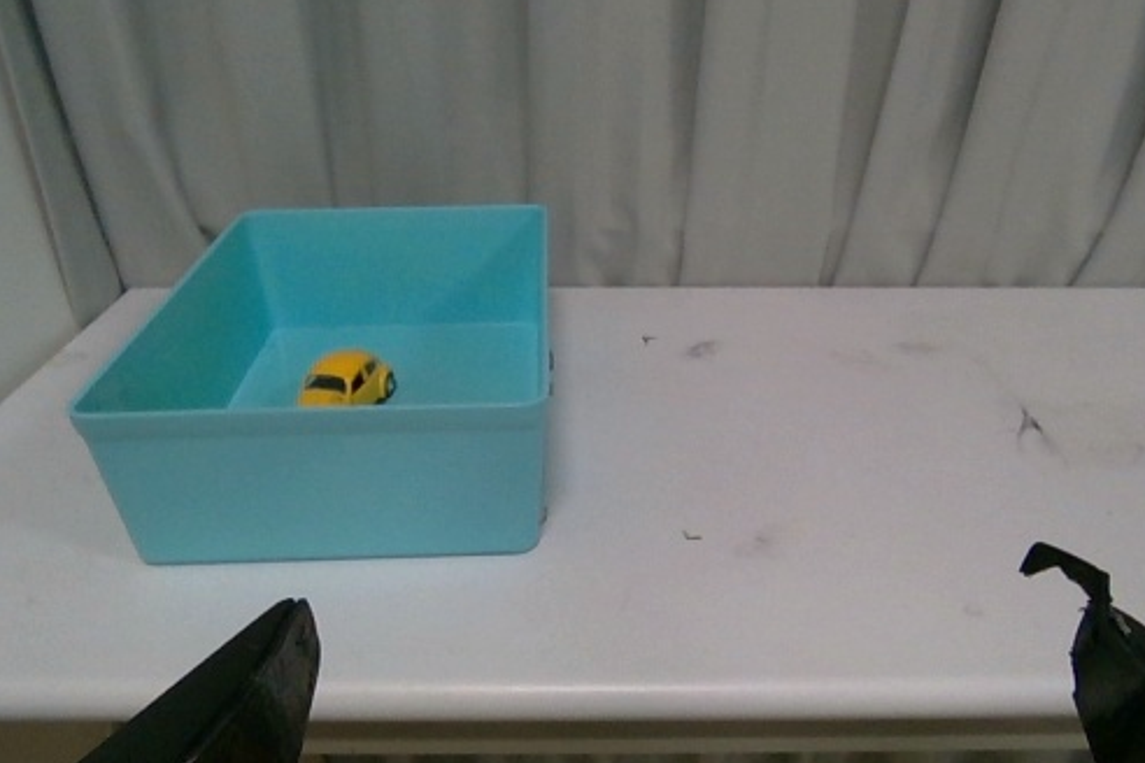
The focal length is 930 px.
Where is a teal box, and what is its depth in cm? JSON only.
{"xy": [224, 380], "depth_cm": 63.1}
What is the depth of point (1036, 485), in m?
0.563
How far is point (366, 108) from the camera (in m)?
0.696
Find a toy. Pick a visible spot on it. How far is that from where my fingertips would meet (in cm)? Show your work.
Where the fingertips would meet: pixel (673, 607), depth ≈ 10.2 cm
Toy: pixel (347, 375), depth ≈ 60.5 cm
Ahead = object depth − fingertip depth = 60.5 − 10.2 = 50.3 cm
Right of the fingertips ≈ -16.8 cm
Down from the fingertips ≈ -4.5 cm
Total distance = √(ahead² + right² + down²) = √(50.3² + (-16.8)² + (-4.5)²) = 53.2 cm
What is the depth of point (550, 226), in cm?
73.5
